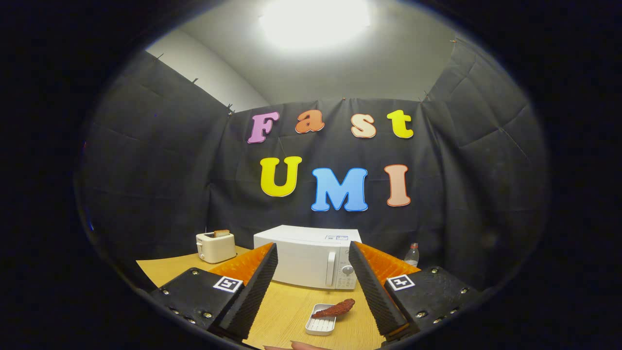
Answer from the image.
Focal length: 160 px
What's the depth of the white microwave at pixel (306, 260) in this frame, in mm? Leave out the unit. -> 483
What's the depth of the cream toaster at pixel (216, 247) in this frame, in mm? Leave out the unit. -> 613
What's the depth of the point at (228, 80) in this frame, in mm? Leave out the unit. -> 1607
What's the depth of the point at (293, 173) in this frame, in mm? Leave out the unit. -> 1060
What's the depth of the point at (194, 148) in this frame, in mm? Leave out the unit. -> 956
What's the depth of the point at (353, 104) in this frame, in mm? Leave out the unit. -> 1124
